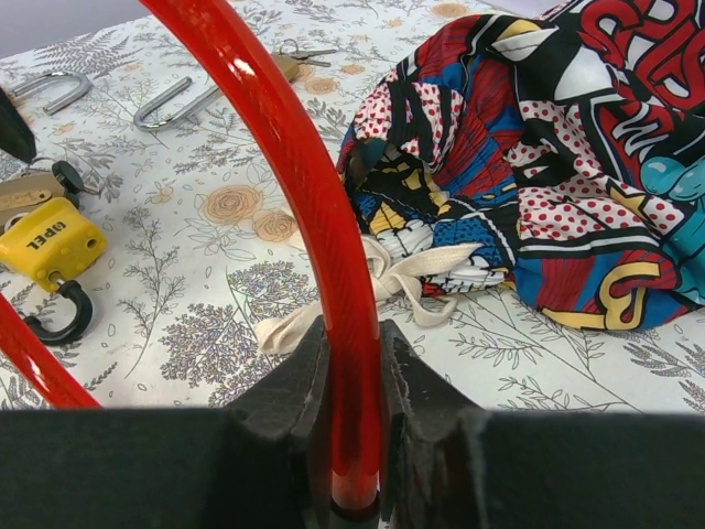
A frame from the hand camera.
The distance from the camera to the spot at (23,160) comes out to 16.7 centimetres.
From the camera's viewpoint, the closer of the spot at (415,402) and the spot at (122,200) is the spot at (415,402).
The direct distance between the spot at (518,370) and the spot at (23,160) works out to 21.8 centimetres.
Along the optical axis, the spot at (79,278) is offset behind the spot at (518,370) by 6.0 centimetres.
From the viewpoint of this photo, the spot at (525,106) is 24.0 centimetres away.
